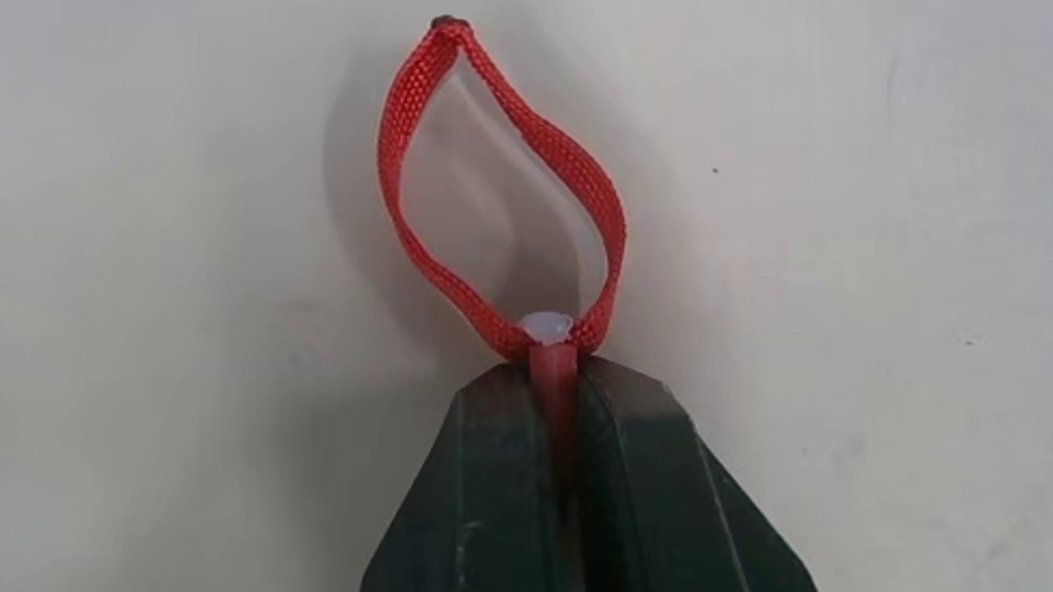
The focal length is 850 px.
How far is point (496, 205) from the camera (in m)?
0.110
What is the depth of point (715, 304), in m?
0.104
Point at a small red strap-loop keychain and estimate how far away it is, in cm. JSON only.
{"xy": [548, 343], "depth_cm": 8.9}
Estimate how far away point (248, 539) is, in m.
0.098
